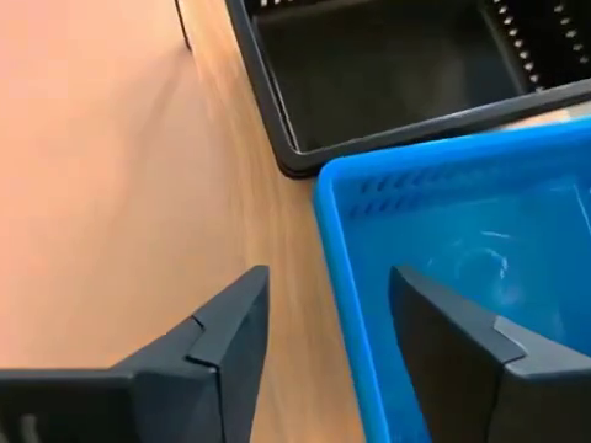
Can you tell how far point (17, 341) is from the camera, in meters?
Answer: about 0.224 meters
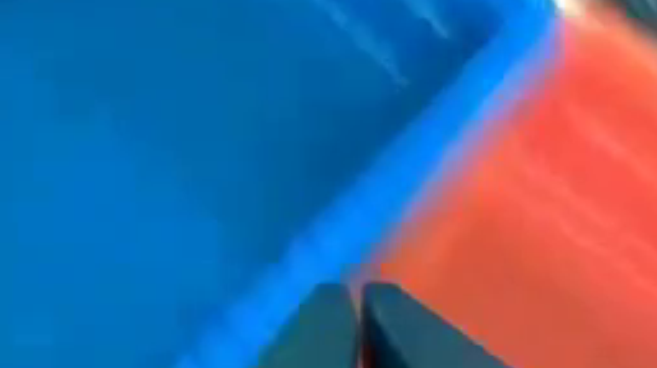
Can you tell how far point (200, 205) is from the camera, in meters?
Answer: about 0.242 meters
